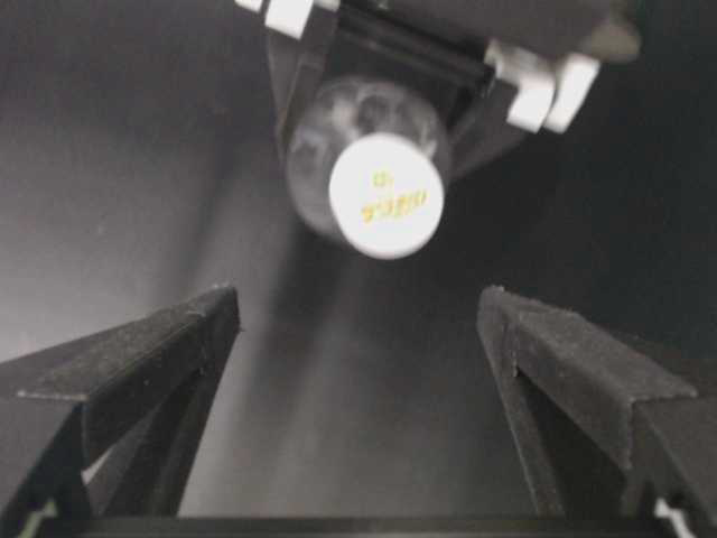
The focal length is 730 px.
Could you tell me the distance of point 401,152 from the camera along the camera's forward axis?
0.214m

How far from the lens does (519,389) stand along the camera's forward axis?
13.2 cm

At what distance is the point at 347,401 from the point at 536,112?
0.216 metres

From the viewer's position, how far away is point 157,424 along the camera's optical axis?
0.415ft

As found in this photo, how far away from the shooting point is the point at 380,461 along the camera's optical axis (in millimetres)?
460

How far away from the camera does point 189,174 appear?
0.409 m

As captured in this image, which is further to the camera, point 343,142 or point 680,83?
point 680,83

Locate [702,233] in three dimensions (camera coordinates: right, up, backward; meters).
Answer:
(0.206, 0.027, -0.429)

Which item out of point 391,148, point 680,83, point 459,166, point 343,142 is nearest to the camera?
point 391,148

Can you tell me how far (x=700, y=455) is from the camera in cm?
7.7

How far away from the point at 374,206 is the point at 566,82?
14.4 cm

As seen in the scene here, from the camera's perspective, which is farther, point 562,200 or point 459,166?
point 562,200

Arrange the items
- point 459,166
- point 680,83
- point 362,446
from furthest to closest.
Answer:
point 362,446 → point 680,83 → point 459,166

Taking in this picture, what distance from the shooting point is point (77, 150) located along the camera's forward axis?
0.404 m

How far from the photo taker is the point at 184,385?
13.0 centimetres

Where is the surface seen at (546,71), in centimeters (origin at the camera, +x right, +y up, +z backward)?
(8.1, 8.8, -30.8)

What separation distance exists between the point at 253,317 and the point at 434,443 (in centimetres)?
13.9

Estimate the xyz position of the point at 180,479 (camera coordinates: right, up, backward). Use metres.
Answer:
(-0.029, -0.034, -0.124)

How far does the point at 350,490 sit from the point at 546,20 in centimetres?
33.4

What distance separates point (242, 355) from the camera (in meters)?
0.438

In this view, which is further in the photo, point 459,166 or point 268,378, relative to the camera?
point 268,378

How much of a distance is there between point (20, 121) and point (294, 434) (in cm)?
24.0

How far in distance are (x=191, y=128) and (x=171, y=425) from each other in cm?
30.3
